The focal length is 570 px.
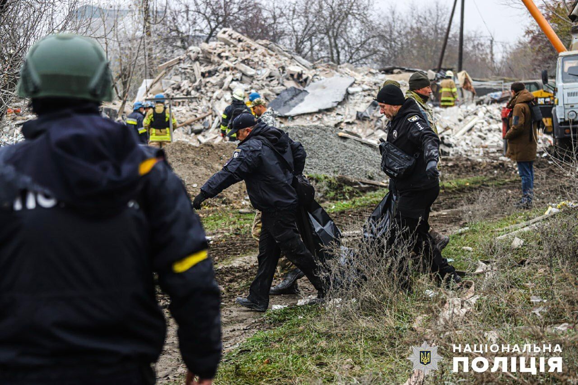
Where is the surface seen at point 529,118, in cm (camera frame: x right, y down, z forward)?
(381, -118, 905)

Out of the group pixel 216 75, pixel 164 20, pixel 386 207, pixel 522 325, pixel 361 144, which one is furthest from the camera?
pixel 164 20

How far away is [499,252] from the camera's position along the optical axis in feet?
16.2

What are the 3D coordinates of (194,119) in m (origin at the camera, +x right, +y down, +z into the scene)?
(-3.18, -2.44, 19.22)

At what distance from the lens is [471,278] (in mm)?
5367

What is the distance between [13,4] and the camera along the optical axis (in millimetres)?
7477

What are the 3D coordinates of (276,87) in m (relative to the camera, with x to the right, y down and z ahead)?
(-0.48, -3.89, 21.22)

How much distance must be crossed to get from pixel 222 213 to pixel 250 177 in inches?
243

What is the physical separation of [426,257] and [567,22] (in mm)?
19083

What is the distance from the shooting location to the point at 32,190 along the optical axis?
5.34 ft

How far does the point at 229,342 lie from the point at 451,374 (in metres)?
2.15

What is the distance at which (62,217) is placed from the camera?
1635 mm

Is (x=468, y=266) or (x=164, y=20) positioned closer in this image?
(x=468, y=266)

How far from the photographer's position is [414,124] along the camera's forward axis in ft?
17.2

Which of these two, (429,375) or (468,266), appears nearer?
(429,375)

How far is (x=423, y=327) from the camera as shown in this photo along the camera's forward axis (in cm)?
392

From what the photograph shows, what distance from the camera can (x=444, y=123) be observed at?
831 inches

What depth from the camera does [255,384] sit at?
375 cm

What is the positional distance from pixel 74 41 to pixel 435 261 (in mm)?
4299

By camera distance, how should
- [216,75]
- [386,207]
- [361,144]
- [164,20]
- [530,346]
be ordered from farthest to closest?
[164,20] > [216,75] > [361,144] > [386,207] > [530,346]

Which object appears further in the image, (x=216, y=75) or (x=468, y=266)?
(x=216, y=75)

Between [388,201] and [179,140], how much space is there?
1323 centimetres

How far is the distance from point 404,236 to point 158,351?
3.85 meters
